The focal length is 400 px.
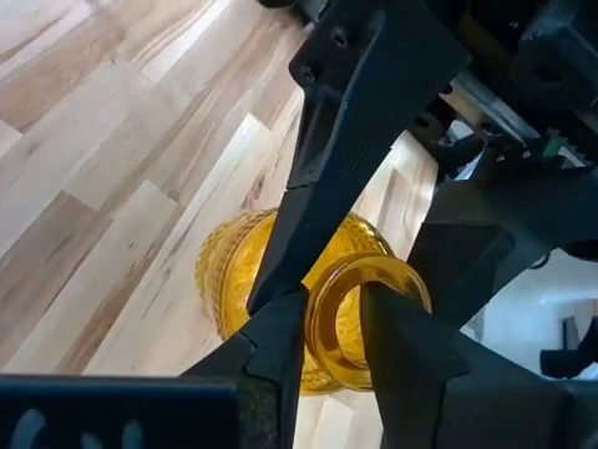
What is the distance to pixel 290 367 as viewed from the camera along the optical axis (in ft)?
0.213

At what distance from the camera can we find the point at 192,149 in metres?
0.394

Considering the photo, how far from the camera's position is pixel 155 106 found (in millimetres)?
381

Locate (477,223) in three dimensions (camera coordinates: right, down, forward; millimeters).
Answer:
(58, 0, 129)

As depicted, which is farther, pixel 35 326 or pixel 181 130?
pixel 181 130

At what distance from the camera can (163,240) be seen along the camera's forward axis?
0.351 m

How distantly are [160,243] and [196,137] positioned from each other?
116mm

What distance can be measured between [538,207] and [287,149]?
0.378m

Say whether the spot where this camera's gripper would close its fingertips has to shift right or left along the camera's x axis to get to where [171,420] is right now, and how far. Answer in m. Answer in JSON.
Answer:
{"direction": "left", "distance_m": 0.022}

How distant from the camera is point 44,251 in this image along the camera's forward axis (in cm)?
29.2

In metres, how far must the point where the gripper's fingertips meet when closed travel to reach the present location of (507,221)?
0.057

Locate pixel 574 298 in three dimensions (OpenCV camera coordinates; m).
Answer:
(2.266, 0.609, 3.262)

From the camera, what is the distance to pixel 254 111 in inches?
18.07

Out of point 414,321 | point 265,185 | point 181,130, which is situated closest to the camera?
point 414,321

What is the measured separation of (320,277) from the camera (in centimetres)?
10.8

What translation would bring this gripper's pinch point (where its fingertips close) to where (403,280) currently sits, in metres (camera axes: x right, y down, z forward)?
(0.018, -0.005, 0.003)

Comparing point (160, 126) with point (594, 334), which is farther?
point (594, 334)

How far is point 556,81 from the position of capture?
0.105 metres

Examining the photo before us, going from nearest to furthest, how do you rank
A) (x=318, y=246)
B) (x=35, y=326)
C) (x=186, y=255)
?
1. (x=318, y=246)
2. (x=35, y=326)
3. (x=186, y=255)

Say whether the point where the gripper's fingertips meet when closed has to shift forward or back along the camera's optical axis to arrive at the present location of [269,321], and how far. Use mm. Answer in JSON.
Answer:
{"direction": "back", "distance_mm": 31}

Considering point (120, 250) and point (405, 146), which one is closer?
point (120, 250)

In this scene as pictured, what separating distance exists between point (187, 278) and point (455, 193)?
0.265m

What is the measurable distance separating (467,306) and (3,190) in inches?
12.32

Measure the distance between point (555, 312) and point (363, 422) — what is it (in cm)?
315.1

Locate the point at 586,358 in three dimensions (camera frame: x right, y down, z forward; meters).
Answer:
(0.835, 0.390, 1.152)

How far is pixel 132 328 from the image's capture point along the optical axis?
315 mm
